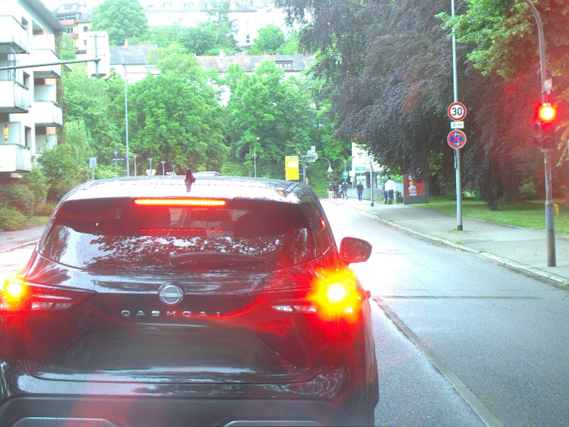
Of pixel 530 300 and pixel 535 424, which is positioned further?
pixel 530 300

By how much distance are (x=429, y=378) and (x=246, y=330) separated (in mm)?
5249

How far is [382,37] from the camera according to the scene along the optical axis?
187 ft

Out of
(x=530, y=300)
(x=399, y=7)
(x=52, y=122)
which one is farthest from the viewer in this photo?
(x=52, y=122)

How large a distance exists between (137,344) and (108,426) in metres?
0.36

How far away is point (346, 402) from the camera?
204 inches

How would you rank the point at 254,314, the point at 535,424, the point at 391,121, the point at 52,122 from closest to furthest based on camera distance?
1. the point at 254,314
2. the point at 535,424
3. the point at 391,121
4. the point at 52,122

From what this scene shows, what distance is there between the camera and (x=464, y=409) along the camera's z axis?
8.79m

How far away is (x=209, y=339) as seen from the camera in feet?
16.8

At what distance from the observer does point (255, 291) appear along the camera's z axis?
16.8 feet

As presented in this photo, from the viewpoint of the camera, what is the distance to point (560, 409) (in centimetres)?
885

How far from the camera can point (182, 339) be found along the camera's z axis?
16.8ft

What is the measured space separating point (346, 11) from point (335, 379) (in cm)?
5824

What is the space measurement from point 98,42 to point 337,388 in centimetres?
3144

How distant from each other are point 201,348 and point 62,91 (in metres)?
64.2

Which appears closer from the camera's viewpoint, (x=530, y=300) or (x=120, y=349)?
(x=120, y=349)

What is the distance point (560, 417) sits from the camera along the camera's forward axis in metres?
8.37

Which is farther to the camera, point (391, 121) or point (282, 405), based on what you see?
point (391, 121)

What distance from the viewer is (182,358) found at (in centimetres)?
516

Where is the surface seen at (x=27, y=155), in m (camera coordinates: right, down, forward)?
(-11.13, -2.49, 52.77)

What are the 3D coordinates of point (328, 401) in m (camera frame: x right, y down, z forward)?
(0.18, 0.78, 5.11)

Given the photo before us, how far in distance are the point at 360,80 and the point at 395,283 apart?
3776cm

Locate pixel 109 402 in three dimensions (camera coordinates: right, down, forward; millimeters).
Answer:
(-730, 785, 5087)
